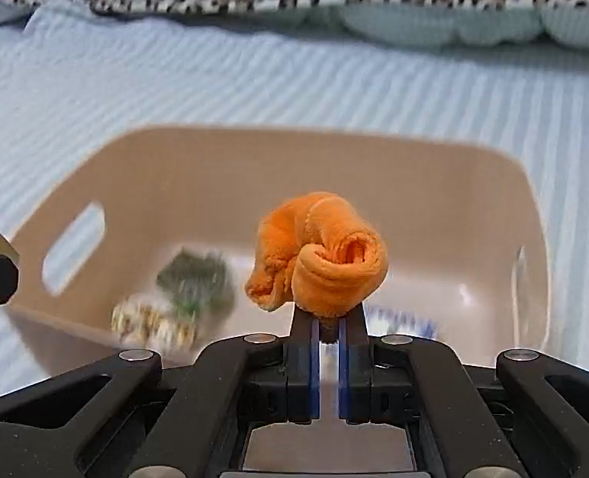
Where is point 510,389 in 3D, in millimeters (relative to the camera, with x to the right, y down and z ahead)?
(33, 24, 83)

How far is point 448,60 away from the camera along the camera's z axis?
0.70 meters

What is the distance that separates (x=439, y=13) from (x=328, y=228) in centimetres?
65.5

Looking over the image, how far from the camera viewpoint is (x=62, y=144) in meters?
0.58

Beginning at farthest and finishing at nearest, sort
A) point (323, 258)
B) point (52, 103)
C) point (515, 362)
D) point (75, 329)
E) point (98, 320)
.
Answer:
point (52, 103) → point (98, 320) → point (75, 329) → point (323, 258) → point (515, 362)

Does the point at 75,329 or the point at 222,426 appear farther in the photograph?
the point at 75,329

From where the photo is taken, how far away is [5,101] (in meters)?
0.68

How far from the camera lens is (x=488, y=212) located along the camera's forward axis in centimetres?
35.4

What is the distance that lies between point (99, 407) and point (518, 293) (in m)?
0.28

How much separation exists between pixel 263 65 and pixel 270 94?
2.79 inches

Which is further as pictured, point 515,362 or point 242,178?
point 242,178

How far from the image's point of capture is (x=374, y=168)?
373 mm

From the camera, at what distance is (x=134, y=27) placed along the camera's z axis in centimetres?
83.0

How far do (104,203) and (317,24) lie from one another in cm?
49.8

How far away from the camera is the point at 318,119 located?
60.9 centimetres

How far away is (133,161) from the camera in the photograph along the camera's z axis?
1.316 feet

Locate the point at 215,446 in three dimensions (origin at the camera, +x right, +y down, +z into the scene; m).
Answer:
(-0.010, 0.026, 0.069)

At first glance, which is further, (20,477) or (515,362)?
(515,362)

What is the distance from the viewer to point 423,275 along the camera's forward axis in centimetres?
40.4

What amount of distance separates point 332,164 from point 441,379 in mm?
305

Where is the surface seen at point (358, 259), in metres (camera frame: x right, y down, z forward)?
(0.014, 0.005, 0.128)

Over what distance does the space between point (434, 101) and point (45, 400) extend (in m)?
0.61

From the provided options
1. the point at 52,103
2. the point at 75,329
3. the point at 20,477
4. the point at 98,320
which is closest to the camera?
the point at 20,477
